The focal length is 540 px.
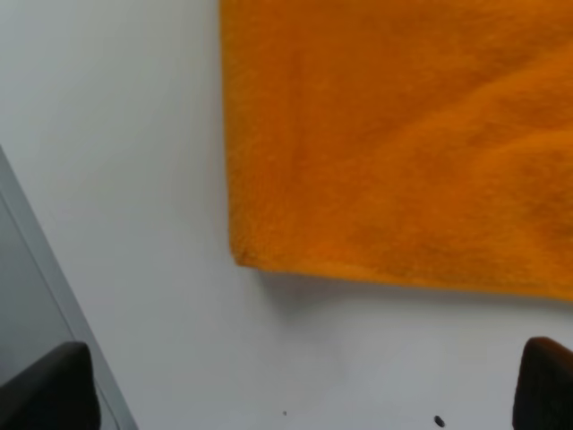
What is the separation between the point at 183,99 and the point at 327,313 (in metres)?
0.110

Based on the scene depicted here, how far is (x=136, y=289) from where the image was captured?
9.54 inches

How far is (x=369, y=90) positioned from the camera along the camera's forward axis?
8.60 inches

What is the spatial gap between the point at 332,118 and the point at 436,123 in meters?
0.041

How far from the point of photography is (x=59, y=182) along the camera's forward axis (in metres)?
0.240

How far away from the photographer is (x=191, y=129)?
0.231m

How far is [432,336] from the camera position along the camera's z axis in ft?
0.755

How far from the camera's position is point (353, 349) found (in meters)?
0.235

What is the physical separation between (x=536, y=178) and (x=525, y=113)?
2.5cm

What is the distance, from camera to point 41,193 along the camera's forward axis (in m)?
0.242

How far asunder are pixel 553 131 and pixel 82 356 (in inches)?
7.29

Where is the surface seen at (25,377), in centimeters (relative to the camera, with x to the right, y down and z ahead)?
(-4.4, 2.7, 9.2)

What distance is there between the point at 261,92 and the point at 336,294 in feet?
0.294

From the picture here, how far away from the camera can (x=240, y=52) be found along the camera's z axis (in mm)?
209

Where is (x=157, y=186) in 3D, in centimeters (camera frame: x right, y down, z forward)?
(-5.7, -1.3, 23.5)

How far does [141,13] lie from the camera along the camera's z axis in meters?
0.227

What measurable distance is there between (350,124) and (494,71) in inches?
2.28

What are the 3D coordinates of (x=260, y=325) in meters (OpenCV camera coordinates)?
(-0.012, 0.048, 0.239)
